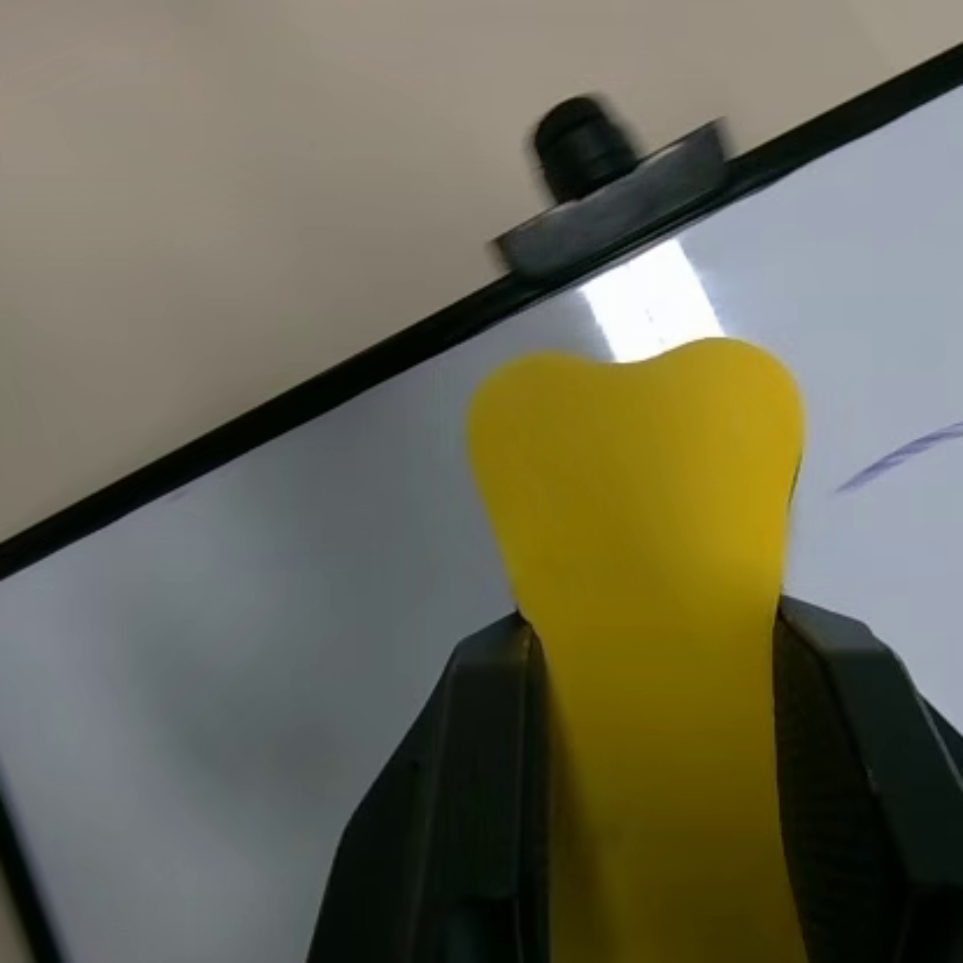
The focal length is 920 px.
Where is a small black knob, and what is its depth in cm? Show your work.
Location: (582, 145)
Edges: (543, 165), (620, 126)
Size in the image = √((620 − 543)² + (165 − 126)²) = 86 px
Physical size ≈ 1.0 cm
Depth = focal length × physical size ÷ size in the image = 920 × 1.0 ÷ 86 = 10.7 cm
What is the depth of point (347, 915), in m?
0.062
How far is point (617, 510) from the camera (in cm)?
9.2
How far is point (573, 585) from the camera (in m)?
0.092
